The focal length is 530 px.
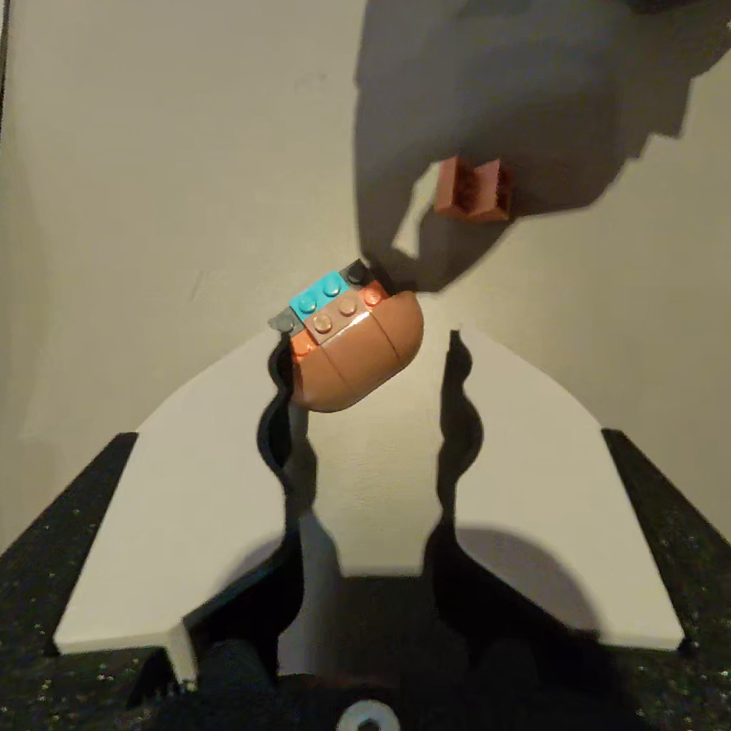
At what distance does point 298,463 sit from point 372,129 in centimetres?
10.7

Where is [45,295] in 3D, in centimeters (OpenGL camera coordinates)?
(-9.7, 2.1, -16.4)

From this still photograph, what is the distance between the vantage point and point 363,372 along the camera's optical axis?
14.4 cm

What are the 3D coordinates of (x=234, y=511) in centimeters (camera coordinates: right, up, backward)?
(-1.9, -2.1, -7.8)

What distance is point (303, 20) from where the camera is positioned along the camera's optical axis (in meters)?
0.179

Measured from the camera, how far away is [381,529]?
146 millimetres

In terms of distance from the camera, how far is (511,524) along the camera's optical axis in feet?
0.246

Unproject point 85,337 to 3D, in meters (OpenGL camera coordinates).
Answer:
(-0.084, 0.008, -0.161)

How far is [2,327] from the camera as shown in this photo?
0.531 ft

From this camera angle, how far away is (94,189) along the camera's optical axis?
0.170 meters

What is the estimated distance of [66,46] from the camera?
0.181 m

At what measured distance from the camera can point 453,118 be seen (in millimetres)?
170

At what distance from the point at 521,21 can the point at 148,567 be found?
193mm

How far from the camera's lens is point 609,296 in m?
0.157
